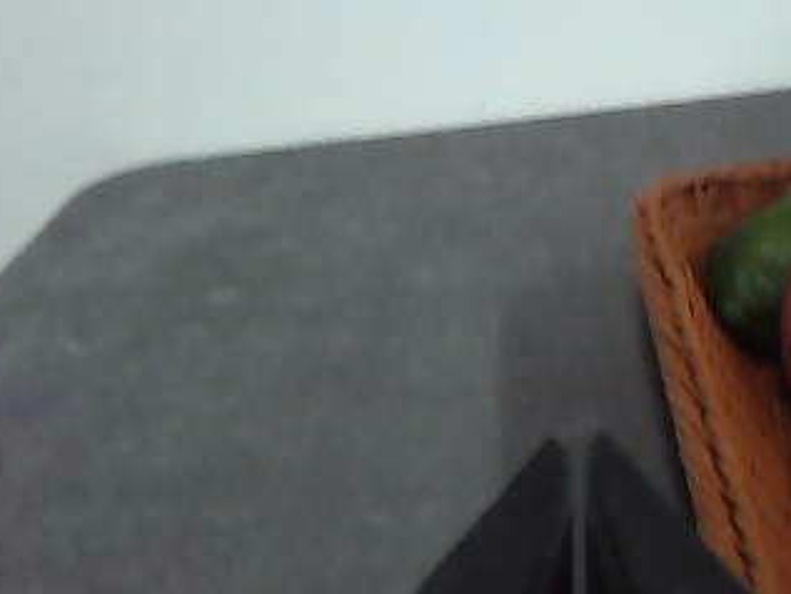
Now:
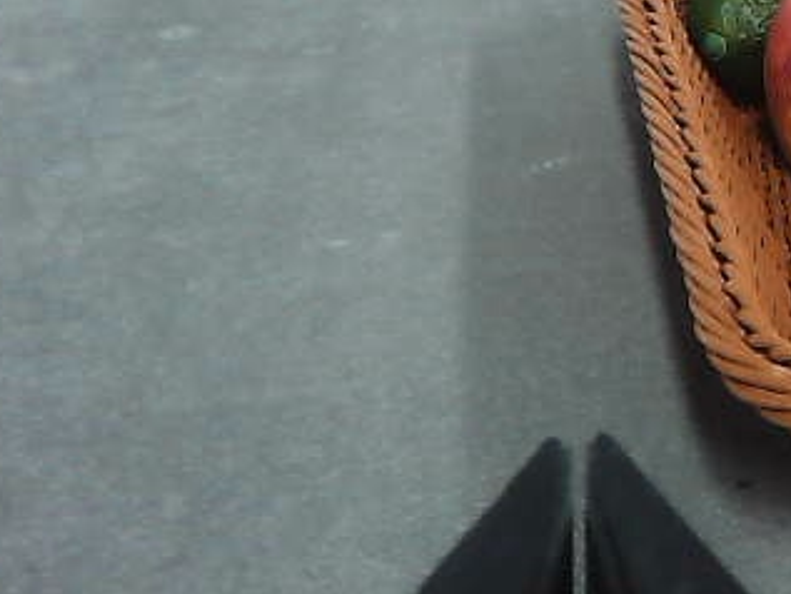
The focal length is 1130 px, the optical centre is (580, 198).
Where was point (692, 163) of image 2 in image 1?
[714, 452]
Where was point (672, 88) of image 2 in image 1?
[692, 370]
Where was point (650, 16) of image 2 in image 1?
[668, 290]
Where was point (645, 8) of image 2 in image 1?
[663, 282]
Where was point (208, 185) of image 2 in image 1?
[253, 458]
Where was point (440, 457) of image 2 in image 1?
out of view
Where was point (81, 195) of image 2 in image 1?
[132, 472]
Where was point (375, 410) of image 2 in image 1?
out of view
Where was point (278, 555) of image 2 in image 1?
out of view
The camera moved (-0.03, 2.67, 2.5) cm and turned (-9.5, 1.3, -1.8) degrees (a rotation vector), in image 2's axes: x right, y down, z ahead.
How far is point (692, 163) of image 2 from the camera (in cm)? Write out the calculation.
Same point in image 1: (714, 452)
Lens distortion: small
Corrected for the turn = (714, 452) rotated by (9.5, -1.3, 1.8) degrees = (680, 264)
Parallax in y = 264 - 163 = 101 px
Pixels from centre = 264 - 198 = 66 px
Depth = (focal length · move down - pixels from centre · move ahead) / parallax = (1130 · 2.67 - 66 · 2.5) / 101 = (3017.1 - 165) / 101 = 2852.1 / 101 = 28.2 cm
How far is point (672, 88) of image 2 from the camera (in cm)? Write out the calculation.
Same point in image 1: (692, 370)
Lens distortion: small
Corrected for the turn = (692, 370) rotated by (9.5, -1.3, 1.8) degrees = (663, 184)
Parallax in y = 184 - 88 = 96 px
Pixels from centre = 184 - 198 = -14 px
Depth = (focal length · move down - pixels from centre · move ahead) / parallax = (1130 · 2.67 - (-14) · 2.5) / 96 = (3017.1 - (-35)) / 96 = 3052.1 / 96 = 31.8 cm
